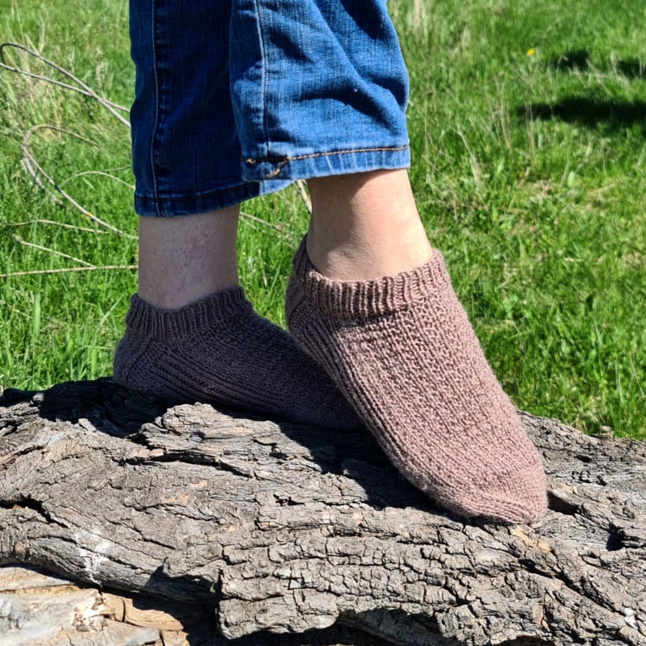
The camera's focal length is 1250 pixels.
Q1. How wide is the low-cut sock seen at x=421, y=385 from the gripper's point of view, in cm? Just the number.
A1. 8.6

Q2. how long is the low-cut sock seen at x=421, y=385 actually, not in the image
Measure in cm. Just the number.
A2. 22.4

